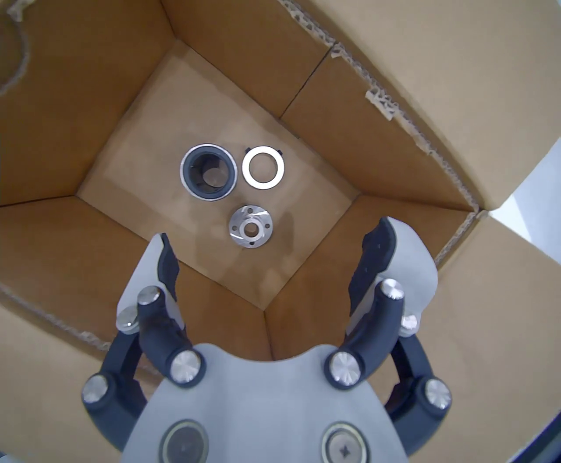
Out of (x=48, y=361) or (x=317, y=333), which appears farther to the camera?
(x=317, y=333)

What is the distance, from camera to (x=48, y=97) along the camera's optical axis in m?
0.132

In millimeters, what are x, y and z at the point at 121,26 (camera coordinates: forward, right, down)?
(147, -116, -153)

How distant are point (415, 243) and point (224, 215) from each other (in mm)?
220

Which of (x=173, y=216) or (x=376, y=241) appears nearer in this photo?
(x=376, y=241)

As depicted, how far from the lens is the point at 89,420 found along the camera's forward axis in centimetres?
12.4

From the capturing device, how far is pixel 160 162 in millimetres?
242

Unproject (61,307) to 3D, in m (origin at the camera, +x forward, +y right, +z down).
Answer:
(0.126, -0.135, 0.054)

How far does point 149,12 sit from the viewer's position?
0.160 m

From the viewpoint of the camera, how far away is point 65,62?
0.415 ft

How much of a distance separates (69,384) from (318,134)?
0.279m

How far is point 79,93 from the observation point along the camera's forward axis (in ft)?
0.509

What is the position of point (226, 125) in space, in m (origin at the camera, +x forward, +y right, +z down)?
(0.242, -0.052, -0.114)

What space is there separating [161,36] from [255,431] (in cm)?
29.5

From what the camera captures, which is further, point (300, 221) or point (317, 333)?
point (300, 221)

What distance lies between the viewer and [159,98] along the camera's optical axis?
0.226 metres

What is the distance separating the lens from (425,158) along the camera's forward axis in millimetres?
132

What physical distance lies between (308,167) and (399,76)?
16.4 cm

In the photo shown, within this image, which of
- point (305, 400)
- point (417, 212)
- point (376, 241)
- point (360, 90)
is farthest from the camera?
point (417, 212)

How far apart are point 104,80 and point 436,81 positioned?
9.80 inches

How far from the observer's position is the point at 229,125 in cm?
24.2

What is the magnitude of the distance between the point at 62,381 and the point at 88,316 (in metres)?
0.041

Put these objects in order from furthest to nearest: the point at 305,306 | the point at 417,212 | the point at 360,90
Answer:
the point at 305,306
the point at 417,212
the point at 360,90
